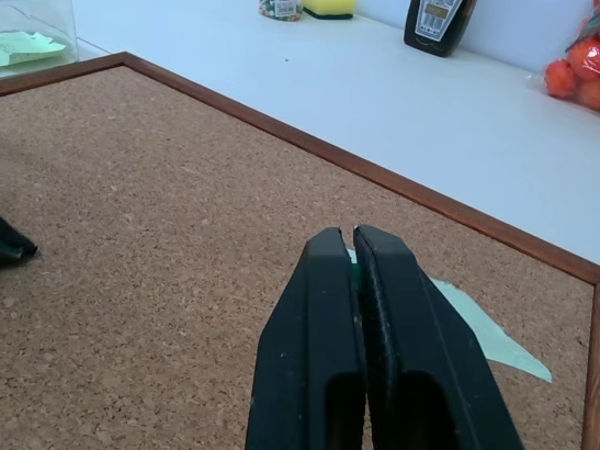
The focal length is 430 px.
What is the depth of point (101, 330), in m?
0.154
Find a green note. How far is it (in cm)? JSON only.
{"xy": [9, 48], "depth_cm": 32.5}
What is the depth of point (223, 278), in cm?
18.2
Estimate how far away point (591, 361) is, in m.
0.177
